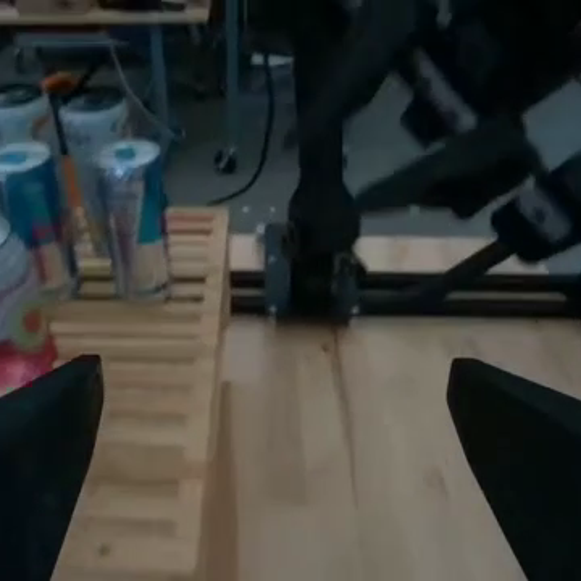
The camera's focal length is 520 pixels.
Input: Robot, is the Spindrift can at (x=129, y=158) under 700 mm from your finger tips?
Output: yes
Input: How far do you have to raise or lower the gripper, in its own frame, to point straight at the blue can at (x=18, y=163) (millimetres)?
Output: The gripper's vertical error to the blue can at (x=18, y=163), expressed in its own frame, is 14 mm up.
Input: How far should I advance the hand so its fingertips are level with the white can at (x=18, y=110) (millimetres)?
Output: The approach depth from the fingertips to the white can at (x=18, y=110) is about 372 mm.
Input: What's the image-vertical offset of the white can at (x=18, y=110) from the gripper's line in the wrist camera (millimetres)?
Output: In the end effector's frame, the white can at (x=18, y=110)'s up/down displacement from the approach line is 52 mm up.
Input: The blue can at (x=18, y=163) — depth (millimetres)?
Output: The blue can at (x=18, y=163) sits 400 mm from the camera.
Input: Looking at the image, does the blue can at (x=18, y=163) sit to the right of the end effector?
Output: no
